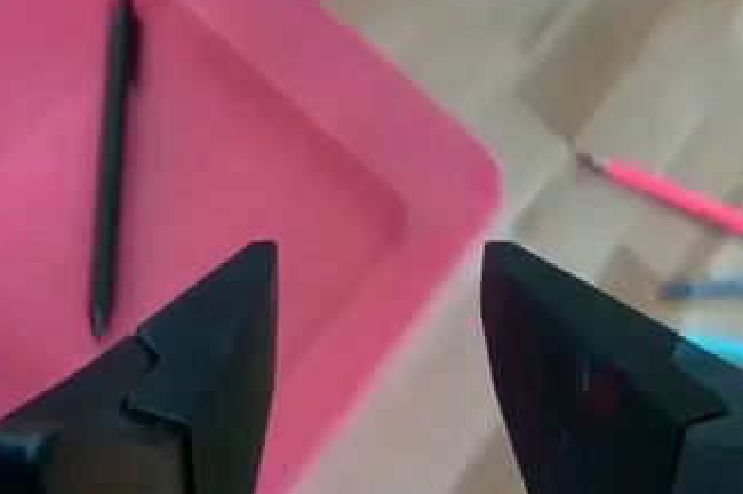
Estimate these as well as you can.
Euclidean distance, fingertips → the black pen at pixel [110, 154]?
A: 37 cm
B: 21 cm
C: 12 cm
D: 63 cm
B: 21 cm
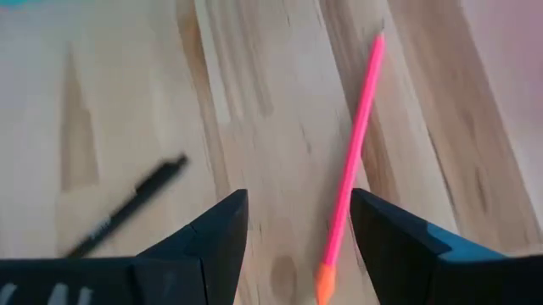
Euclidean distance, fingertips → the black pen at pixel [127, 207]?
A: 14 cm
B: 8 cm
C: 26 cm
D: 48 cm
A: 14 cm
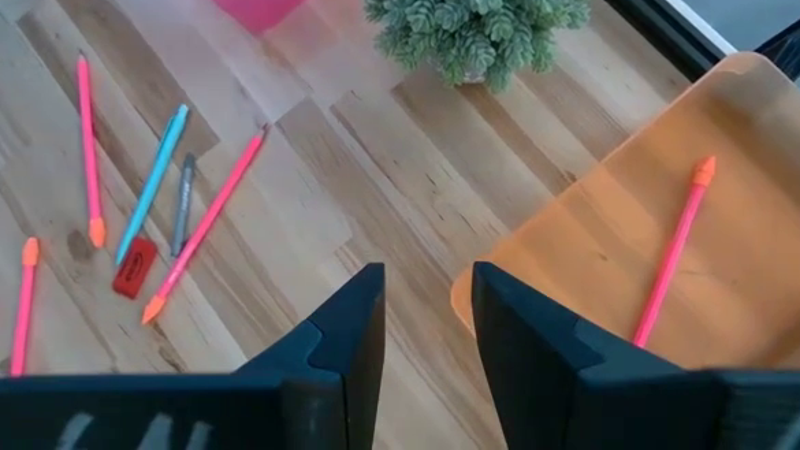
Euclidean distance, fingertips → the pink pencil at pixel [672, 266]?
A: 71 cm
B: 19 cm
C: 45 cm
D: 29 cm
D: 29 cm
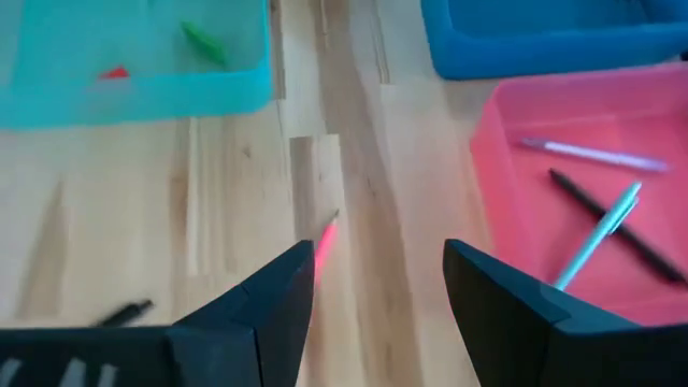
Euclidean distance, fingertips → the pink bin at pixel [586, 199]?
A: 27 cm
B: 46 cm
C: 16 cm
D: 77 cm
A: 27 cm
